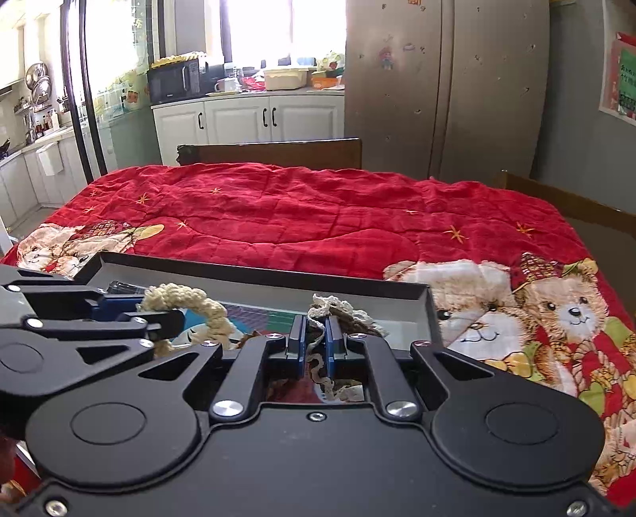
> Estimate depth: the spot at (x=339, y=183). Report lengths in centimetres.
About 43.1 cm.
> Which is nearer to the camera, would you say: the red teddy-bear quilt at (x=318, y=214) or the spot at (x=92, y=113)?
The red teddy-bear quilt at (x=318, y=214).
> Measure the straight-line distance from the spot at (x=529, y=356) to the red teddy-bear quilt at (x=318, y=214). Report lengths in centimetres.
About 27.8 cm.
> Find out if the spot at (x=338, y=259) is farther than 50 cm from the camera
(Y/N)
N.
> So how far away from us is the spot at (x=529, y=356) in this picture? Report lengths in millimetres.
About 185 mm.
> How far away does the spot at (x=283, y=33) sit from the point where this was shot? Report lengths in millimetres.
About 1634 mm.
